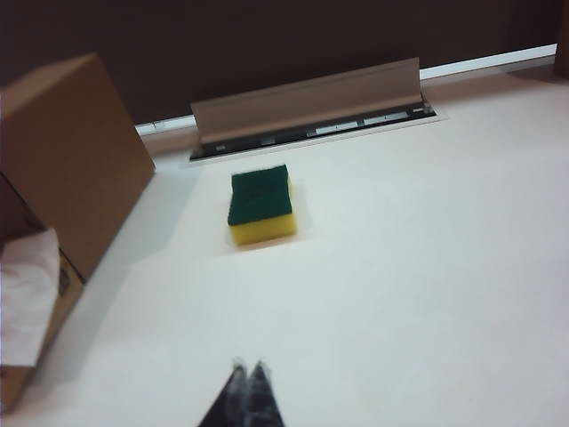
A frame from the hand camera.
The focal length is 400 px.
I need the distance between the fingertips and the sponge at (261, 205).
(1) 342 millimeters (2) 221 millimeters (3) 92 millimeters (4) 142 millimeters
1
